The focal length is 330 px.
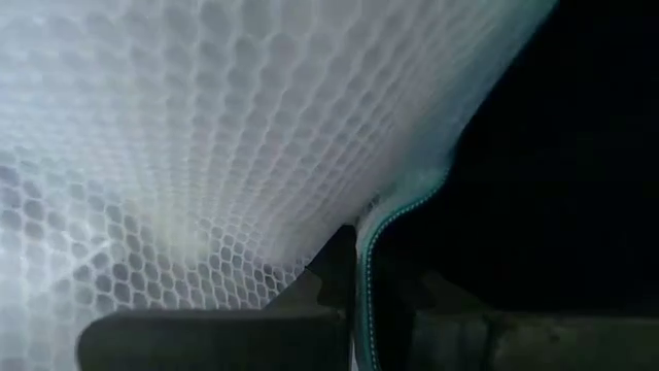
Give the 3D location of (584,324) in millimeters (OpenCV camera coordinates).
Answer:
(27, 15, 35)

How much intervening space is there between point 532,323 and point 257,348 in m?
0.029

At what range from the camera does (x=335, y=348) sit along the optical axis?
3.5 cm

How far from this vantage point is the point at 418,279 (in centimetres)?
7.0

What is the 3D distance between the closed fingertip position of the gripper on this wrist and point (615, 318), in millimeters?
77

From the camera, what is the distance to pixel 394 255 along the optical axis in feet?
0.269

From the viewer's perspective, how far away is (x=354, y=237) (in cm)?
9.4

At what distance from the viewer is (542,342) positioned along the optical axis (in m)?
0.035

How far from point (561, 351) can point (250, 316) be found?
33 millimetres

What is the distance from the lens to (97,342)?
34mm

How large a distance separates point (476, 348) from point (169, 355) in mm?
35

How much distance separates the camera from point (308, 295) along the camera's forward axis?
63 millimetres

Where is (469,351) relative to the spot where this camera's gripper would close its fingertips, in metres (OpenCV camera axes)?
(0.007, 0.003, -0.067)

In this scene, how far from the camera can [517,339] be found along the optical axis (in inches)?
1.37

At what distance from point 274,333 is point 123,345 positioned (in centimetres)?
1.6

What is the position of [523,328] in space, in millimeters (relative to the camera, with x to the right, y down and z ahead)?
(20, 15, 35)

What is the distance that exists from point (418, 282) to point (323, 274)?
0.77 inches

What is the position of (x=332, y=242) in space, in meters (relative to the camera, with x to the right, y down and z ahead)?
(0.001, 0.015, 0.090)

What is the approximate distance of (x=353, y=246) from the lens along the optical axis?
88mm
